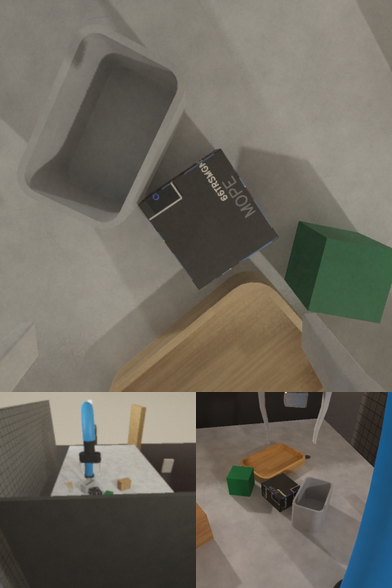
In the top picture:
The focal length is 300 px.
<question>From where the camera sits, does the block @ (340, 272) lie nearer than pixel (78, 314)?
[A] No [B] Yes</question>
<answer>B</answer>
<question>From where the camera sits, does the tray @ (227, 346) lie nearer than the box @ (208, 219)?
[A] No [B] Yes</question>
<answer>A</answer>
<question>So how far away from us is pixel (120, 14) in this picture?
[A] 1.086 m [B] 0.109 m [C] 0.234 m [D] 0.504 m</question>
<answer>C</answer>
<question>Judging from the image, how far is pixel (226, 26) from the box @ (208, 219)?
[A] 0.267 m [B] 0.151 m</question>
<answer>B</answer>
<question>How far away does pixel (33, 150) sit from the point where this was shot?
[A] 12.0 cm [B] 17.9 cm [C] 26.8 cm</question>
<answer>B</answer>
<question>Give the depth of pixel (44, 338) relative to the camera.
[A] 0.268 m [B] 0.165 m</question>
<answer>A</answer>
